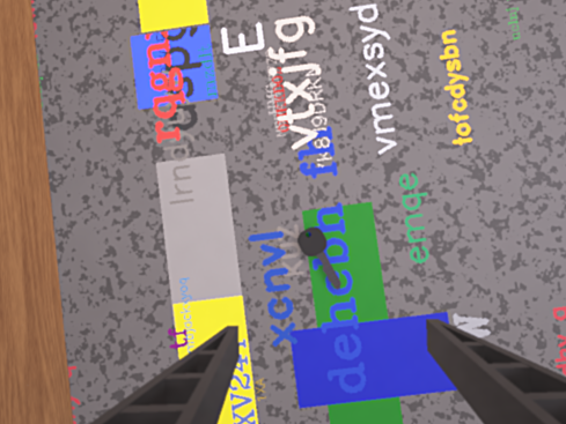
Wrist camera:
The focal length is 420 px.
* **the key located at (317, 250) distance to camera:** 29.7 cm.
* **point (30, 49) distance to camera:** 110.4 cm.
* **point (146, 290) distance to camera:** 31.0 cm.
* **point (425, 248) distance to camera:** 29.5 cm.
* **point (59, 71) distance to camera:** 31.4 cm.
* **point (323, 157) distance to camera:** 30.0 cm.
